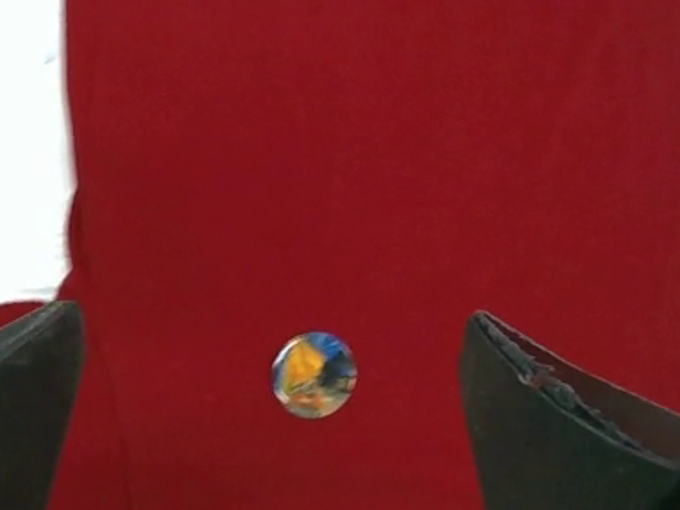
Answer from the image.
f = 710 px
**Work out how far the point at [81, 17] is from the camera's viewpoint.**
~34.8 cm

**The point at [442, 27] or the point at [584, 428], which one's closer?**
The point at [584, 428]

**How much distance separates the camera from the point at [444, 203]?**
~41.4 cm

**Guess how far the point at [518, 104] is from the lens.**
~44.7 cm

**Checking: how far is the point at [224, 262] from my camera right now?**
~35.6 cm

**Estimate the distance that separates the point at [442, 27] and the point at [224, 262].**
~20.4 cm

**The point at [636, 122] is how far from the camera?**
~48.3 cm

